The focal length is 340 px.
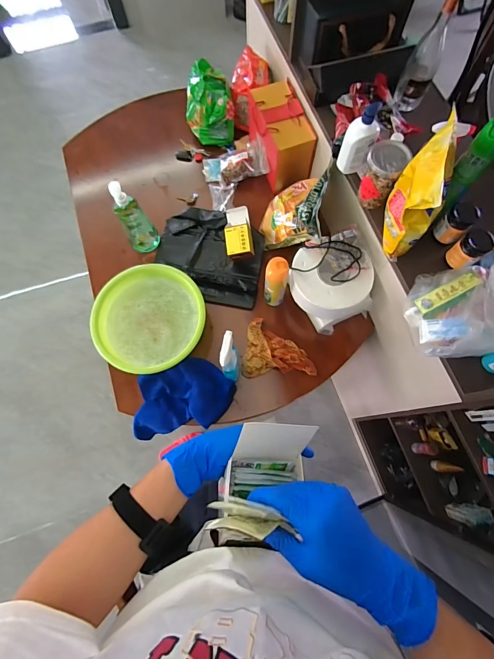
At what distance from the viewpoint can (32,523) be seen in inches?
59.91

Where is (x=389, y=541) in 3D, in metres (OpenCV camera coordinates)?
(0.622, 0.923, 1.465)

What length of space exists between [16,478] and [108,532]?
160.7 centimetres

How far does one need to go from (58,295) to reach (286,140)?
136.0 centimetres

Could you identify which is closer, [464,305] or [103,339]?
[464,305]

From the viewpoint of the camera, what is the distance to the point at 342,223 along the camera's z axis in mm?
1022

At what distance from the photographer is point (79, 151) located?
125.0 centimetres

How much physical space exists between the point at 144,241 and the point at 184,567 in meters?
0.955

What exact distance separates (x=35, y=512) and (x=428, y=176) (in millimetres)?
1962

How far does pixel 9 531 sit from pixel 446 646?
6.137ft

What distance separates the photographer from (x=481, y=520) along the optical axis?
96.3cm

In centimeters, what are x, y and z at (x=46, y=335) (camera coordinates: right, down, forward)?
(-103.8, 2.9, 173.9)

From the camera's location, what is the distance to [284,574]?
1.058 feet

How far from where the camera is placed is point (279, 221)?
107.0 centimetres

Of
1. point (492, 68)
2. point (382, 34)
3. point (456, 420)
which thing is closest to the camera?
point (456, 420)

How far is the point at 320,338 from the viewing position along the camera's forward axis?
3.439 feet

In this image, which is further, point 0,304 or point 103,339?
point 0,304

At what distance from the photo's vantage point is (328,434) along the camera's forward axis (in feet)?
5.454

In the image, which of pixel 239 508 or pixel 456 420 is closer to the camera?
pixel 239 508

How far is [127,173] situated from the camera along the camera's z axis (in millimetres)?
1336

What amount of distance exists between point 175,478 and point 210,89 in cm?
124.5

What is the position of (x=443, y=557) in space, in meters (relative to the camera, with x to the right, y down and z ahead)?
(0.636, 0.736, 1.084)

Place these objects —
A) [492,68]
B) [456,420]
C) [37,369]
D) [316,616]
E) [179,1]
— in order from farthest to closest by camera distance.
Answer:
[179,1] > [37,369] > [492,68] > [456,420] > [316,616]
